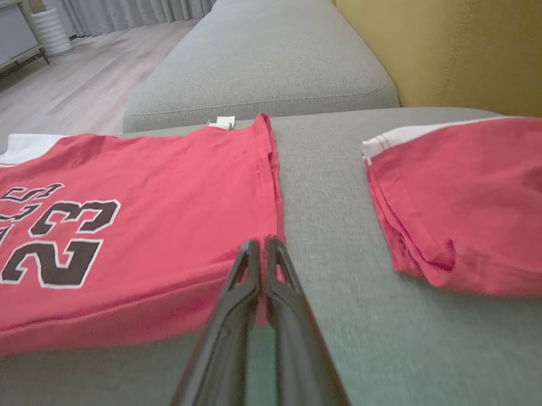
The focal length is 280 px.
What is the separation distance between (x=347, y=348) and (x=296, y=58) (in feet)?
1.900

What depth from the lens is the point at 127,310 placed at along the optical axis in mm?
137

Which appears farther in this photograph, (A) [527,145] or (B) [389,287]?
(A) [527,145]

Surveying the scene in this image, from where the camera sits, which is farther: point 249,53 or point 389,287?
point 249,53

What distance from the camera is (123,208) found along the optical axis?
9.36 inches

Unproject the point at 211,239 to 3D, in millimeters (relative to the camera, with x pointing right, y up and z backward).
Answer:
(-44, -28, -204)

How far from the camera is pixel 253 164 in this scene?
27.1cm

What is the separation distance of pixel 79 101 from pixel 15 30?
1299 mm

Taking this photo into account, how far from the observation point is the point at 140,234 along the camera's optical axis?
213mm

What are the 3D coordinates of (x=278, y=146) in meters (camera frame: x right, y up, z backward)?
(0.007, 0.061, -0.310)

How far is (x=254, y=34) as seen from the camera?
742 millimetres

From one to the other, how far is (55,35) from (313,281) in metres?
3.569

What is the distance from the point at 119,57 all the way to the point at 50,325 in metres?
2.733

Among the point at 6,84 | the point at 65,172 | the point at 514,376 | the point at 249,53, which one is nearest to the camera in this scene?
the point at 514,376

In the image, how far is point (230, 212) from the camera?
225 mm

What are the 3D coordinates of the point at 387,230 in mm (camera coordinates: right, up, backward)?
(84, -21, -205)

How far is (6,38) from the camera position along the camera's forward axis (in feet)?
6.672

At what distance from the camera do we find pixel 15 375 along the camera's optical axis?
148 millimetres

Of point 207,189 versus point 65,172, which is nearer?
point 207,189

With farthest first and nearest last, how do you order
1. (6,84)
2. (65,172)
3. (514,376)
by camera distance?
(6,84)
(65,172)
(514,376)

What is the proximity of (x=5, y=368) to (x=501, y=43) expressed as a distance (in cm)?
63.8

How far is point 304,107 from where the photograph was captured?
51.3cm

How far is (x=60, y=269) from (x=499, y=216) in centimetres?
30.1
